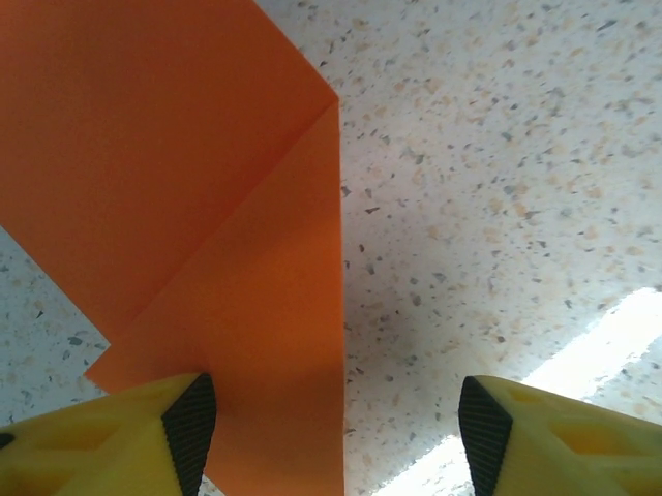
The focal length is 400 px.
* **the orange paper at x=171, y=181 forward distance from tips along the approach axis:** 5.6 cm
* **gripper-frame in-plane TCP move to the orange paper:** 5.4 cm left, then 3.3 cm up
